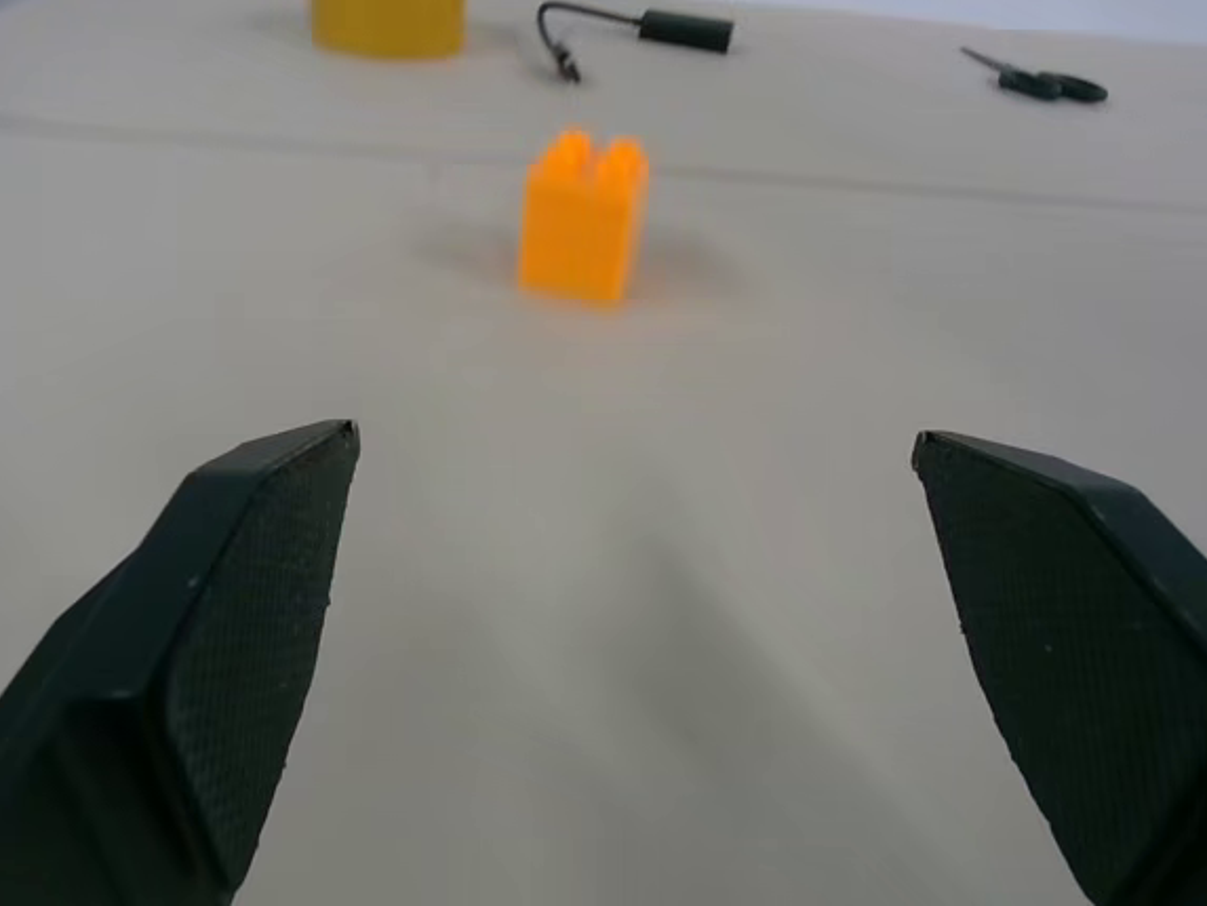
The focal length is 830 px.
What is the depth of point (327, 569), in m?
0.093
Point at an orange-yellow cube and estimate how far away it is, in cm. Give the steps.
Position in the image: (584, 215)
Edge pixels: (523, 209), (638, 225)
Size in pixels = √((638 - 523)² + (225 - 209)²) = 116 px
Physical size ≈ 3.3 cm
Depth = focal length × physical size / size in pixels = 830 × 3.3 / 116 = 23.6 cm
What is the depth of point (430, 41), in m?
0.433
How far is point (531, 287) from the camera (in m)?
0.237
